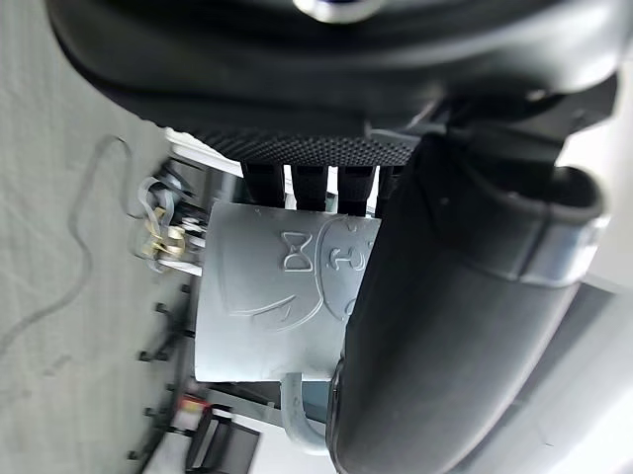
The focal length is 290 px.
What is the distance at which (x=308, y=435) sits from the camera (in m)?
0.091

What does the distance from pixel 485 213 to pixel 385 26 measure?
2.7 cm

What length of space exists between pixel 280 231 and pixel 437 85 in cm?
7.1

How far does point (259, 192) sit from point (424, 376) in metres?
0.098

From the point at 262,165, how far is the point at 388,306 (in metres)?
0.083

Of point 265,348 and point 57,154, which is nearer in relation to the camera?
point 265,348

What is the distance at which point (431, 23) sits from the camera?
3.5cm

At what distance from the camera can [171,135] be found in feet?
4.747

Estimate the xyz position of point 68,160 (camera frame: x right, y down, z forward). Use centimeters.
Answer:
(-85.4, -30.0, 94.9)

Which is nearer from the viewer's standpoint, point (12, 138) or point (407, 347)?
point (407, 347)

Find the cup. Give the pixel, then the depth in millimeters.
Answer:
(259, 296), 95 millimeters

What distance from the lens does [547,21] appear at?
1.36 inches

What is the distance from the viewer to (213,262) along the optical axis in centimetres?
9.6

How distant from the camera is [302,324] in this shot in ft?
0.313

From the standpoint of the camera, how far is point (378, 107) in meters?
0.045

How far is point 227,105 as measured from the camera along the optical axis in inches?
1.84

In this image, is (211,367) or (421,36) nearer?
(421,36)

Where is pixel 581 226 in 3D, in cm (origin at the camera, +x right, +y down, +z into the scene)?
(3.3, -0.3, 3.8)
